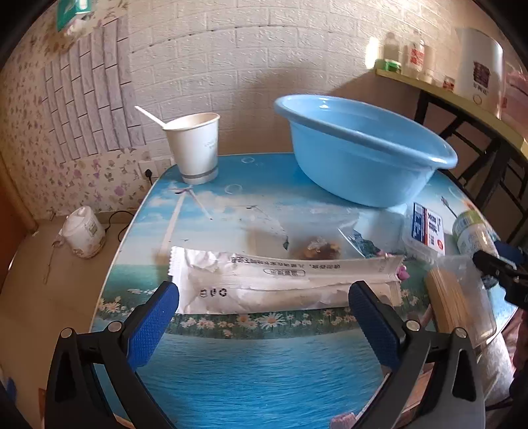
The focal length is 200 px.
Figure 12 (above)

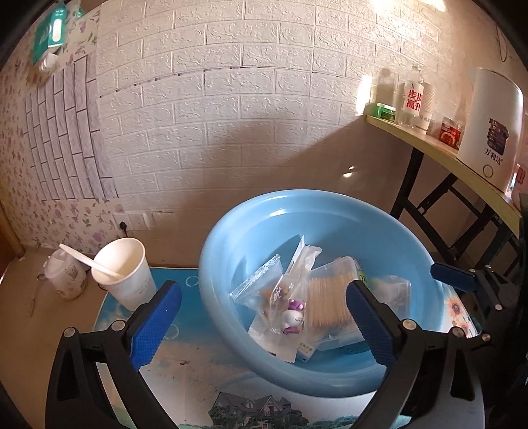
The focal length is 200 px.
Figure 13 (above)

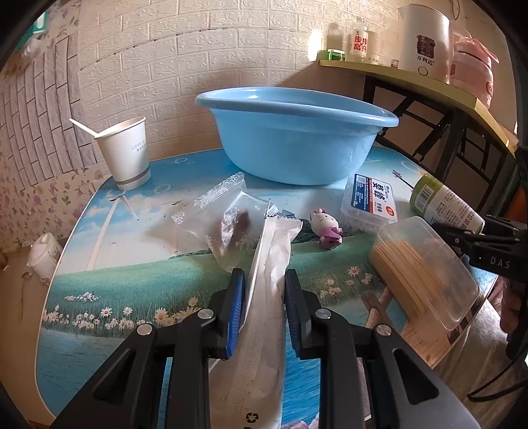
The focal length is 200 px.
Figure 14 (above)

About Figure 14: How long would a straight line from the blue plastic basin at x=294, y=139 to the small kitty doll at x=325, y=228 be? 80 millimetres.
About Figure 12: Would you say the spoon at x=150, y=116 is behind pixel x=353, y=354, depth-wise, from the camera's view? Yes.
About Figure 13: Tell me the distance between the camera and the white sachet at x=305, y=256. 272 millimetres.
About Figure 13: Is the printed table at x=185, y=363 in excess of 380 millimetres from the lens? No.
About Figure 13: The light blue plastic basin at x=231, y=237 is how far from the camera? 215 millimetres.
